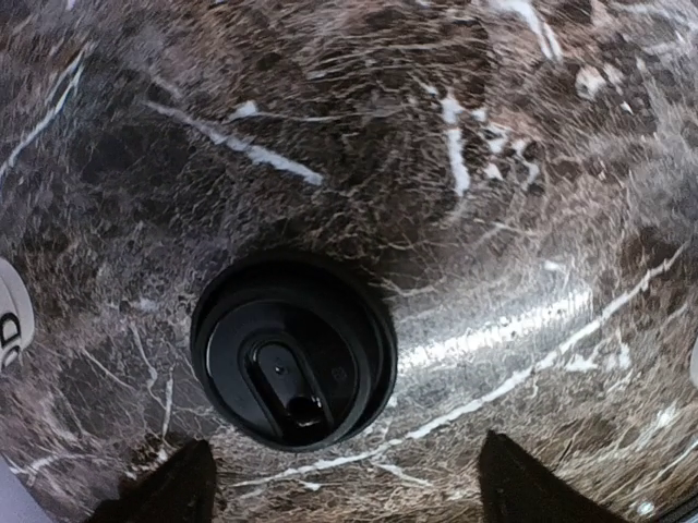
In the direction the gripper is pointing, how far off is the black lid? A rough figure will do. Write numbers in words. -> five centimetres
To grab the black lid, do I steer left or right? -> left
